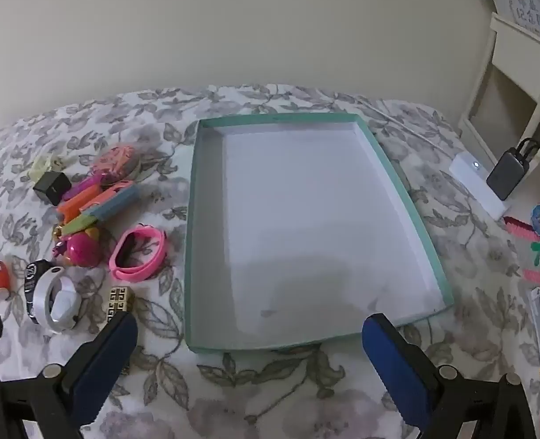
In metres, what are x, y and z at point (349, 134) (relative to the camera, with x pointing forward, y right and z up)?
(0.378, 0.119, 0.126)

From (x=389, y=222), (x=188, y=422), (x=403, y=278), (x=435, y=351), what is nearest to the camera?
(x=188, y=422)

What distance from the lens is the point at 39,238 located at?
0.255 m

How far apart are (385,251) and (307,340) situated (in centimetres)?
12.6

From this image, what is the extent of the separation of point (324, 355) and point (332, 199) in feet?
0.548

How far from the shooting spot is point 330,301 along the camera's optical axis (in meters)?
0.227

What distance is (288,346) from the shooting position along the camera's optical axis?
0.195m

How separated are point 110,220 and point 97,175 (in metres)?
0.059

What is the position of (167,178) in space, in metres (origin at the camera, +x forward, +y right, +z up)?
(0.319, -0.126, 0.052)

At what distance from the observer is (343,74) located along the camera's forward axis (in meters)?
0.471

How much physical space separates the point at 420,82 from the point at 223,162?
45.7cm

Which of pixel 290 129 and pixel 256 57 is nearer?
pixel 290 129

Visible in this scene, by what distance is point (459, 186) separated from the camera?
0.332 meters

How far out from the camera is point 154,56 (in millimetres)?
448

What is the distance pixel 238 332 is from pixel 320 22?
0.509m

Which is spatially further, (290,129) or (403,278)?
(290,129)

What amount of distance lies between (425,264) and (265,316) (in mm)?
167

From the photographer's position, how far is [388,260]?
0.253 m

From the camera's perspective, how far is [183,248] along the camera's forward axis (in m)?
0.258

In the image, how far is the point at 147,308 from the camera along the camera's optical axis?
0.711 feet

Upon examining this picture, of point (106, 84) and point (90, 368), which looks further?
point (106, 84)

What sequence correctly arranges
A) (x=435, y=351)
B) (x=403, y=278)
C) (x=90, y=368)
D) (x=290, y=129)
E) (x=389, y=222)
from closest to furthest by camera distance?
(x=90, y=368) < (x=435, y=351) < (x=403, y=278) < (x=389, y=222) < (x=290, y=129)

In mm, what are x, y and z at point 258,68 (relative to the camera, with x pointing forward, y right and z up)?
(475, -17, 297)
